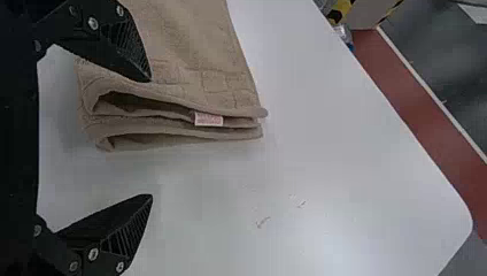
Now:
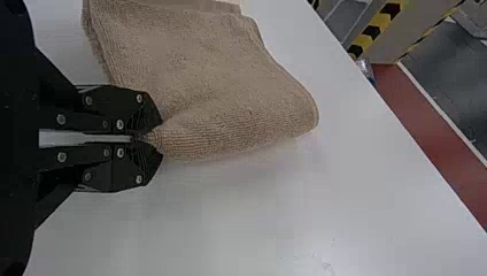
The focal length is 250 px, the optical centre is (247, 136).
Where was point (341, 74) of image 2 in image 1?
[309, 26]
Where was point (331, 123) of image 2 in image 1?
[298, 68]
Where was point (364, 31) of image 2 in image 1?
out of view
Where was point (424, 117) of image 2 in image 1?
[400, 81]
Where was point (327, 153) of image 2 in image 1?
[294, 92]
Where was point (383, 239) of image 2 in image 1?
[339, 158]
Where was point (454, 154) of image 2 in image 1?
[427, 115]
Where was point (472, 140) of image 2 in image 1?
[443, 101]
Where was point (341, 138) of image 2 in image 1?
[307, 80]
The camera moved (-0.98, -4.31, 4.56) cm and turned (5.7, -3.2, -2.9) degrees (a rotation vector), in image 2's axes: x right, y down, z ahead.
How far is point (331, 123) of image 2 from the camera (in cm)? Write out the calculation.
In image 1: (298, 68)
Lens distortion: small
Without the rotation = (298, 68) rotated by (-5.7, 3.2, 2.9) degrees = (314, 96)
Parallax in y = 96 - 123 = -27 px
Pixels from centre = 96 - 136 = -40 px
Depth = (focal length * move down - pixels from centre * move ahead) / parallax = (250 * (-4.31) - (-40) * 4.56) / (-27) = (-1077.5 - (-182.4)) / (-27) = -895.1 / (-27) = 33.2 cm
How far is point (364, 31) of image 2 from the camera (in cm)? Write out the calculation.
In image 1: out of view, so can't triangulate
Depth by eye ≈ 203.8 cm
